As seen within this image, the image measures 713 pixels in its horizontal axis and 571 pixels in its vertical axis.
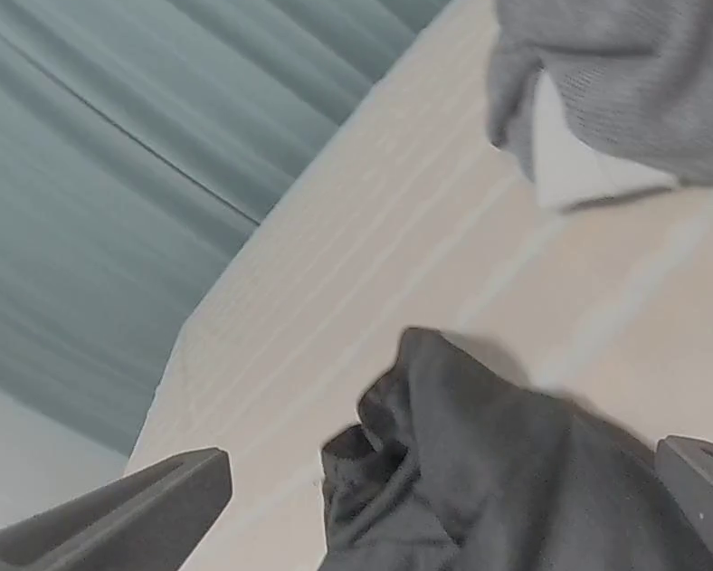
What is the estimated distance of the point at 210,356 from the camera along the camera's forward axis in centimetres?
81.7

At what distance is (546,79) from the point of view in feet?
0.718

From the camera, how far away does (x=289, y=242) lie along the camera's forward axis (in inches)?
31.13

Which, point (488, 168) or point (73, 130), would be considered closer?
point (488, 168)

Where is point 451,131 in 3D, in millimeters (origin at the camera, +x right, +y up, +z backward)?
(93, 151, -438)

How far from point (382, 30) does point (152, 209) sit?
948mm

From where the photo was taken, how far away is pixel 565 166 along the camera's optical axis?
0.679 feet

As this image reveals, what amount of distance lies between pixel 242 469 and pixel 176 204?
4.172ft

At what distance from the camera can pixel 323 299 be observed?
1.589 ft

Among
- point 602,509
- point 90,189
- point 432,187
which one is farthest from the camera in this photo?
point 90,189

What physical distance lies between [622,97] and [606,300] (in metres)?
0.086

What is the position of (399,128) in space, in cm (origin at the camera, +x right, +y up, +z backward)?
(5.6, 21.4, -61.4)

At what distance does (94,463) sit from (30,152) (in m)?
1.590

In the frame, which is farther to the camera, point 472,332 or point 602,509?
point 472,332

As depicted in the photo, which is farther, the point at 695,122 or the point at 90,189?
the point at 90,189

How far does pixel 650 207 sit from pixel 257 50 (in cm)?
131.1

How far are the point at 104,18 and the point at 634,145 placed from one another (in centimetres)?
152.8

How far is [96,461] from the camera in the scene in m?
2.250

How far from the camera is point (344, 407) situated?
0.330 metres

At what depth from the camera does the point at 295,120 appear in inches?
53.67

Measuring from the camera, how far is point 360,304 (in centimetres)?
40.1

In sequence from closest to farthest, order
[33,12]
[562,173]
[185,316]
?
[562,173]
[33,12]
[185,316]

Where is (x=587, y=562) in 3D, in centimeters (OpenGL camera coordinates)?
(7.0, -9.1, -12.8)
